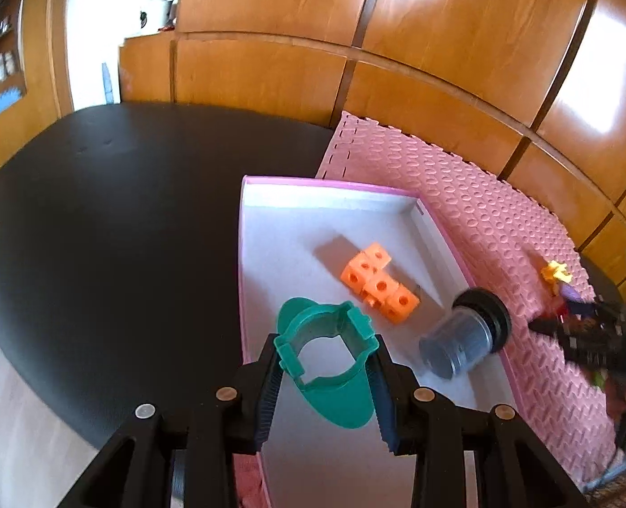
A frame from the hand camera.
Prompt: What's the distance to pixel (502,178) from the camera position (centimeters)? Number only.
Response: 48

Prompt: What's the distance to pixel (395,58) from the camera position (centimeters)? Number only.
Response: 38

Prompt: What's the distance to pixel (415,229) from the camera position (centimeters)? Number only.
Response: 28

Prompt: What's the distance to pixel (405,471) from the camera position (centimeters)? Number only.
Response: 13

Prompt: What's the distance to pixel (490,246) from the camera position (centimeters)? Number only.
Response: 31

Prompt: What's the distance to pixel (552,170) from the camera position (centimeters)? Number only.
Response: 42

